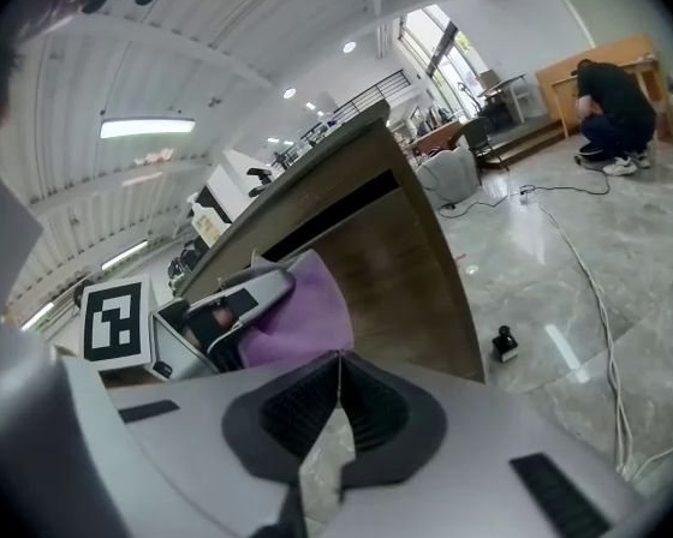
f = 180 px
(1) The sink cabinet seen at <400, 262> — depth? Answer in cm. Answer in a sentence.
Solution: From where the picture was taken, the sink cabinet seen at <400, 262> is about 24.0cm away.
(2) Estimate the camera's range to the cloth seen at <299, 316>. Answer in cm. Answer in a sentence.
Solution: In this image, the depth of the cloth seen at <299, 316> is roughly 17.9cm.
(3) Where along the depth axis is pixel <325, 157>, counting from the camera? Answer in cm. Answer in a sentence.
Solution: The picture puts pixel <325, 157> at a depth of 18.9cm.
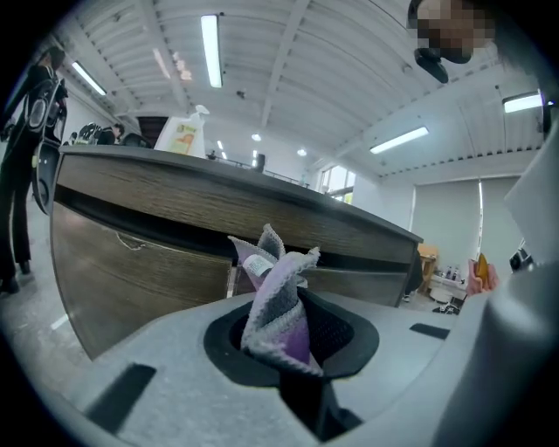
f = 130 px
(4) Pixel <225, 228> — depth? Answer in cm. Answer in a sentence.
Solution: From where the picture was taken, pixel <225, 228> is about 12.7cm away.
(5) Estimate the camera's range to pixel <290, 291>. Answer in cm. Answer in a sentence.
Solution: In this image, the depth of pixel <290, 291> is roughly 7.9cm.
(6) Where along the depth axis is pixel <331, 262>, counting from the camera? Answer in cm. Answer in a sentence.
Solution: The picture puts pixel <331, 262> at a depth of 17.3cm.
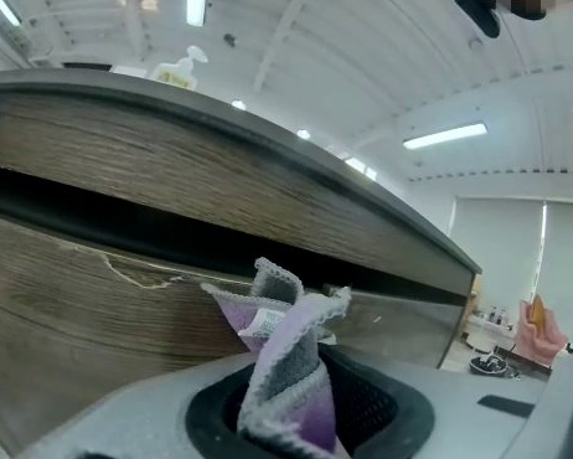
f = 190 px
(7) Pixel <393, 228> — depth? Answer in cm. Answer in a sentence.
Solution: From where the picture was taken, pixel <393, 228> is about 15.8cm away.
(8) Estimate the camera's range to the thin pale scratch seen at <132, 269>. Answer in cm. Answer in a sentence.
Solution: In this image, the depth of the thin pale scratch seen at <132, 269> is roughly 9.0cm.
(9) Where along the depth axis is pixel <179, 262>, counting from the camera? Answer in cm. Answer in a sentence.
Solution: The picture puts pixel <179, 262> at a depth of 10.3cm.
